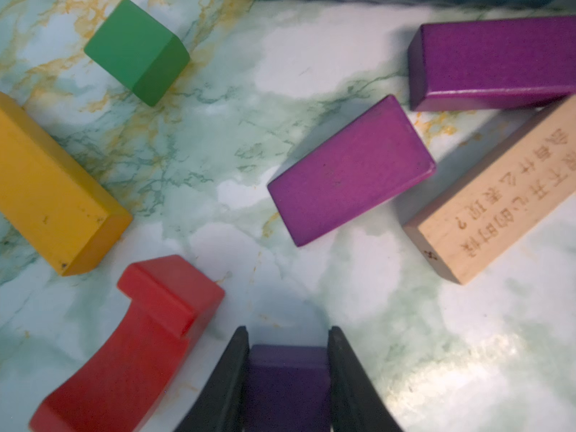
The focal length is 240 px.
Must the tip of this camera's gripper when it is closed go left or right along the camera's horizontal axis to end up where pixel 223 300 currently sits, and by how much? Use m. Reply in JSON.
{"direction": "left", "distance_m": 0.026}

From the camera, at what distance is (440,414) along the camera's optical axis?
10.0 centimetres

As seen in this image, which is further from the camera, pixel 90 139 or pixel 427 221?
pixel 90 139

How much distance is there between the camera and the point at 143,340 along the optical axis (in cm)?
8.9

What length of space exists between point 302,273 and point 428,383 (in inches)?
2.48

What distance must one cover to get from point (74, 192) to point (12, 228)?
0.165 feet

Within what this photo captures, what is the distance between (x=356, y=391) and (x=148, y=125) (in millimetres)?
127

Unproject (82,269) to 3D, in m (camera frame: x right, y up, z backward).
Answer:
(-0.087, -0.021, -0.101)

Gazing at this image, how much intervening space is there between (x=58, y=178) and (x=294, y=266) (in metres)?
0.10

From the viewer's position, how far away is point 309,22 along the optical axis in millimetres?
109

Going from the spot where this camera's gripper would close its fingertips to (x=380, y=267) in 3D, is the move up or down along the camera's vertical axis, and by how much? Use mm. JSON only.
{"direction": "up", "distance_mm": 25}

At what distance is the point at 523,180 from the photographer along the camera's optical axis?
0.288 feet

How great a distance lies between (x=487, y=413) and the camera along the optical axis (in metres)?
0.10

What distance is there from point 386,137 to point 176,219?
0.302 feet

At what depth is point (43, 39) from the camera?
0.379 ft

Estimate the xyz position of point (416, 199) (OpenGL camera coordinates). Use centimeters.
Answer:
(5.4, 0.7, -10.3)

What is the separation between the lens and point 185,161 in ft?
0.36

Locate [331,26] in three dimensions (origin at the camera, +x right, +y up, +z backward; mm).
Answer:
(20, 83, -108)

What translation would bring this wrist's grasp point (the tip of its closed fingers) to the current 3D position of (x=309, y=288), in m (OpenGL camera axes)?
(0.011, 0.017, -0.007)

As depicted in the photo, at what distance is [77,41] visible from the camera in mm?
115

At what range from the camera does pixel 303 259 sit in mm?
105

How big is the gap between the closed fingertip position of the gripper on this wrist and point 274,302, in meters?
0.01

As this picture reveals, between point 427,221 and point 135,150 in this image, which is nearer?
point 427,221

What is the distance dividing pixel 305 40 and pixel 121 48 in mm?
80

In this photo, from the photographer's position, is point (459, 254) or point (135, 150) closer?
point (459, 254)
